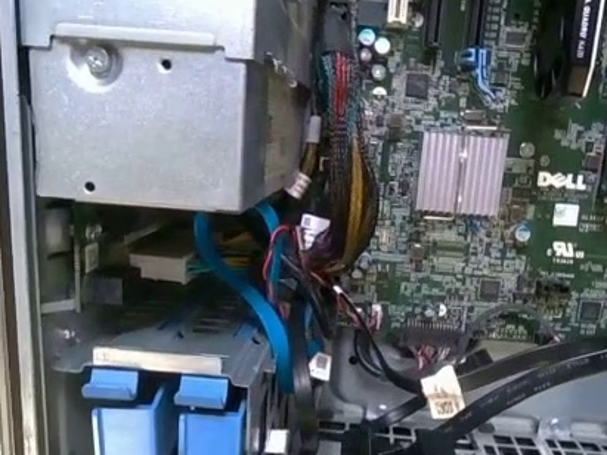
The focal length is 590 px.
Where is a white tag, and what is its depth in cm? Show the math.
Location: (440, 389)
Edges: (427, 400), (460, 387)
Apparent span = √((460 - 427)² + (400 - 387)²) = 35 px
True span ≈ 1.3 cm
Depth = focal length · true span / apparent span = 590 · 1.3 / 35 = 21.9 cm
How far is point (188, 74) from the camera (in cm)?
16.4
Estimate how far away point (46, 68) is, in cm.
16.5
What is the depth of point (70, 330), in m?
0.209
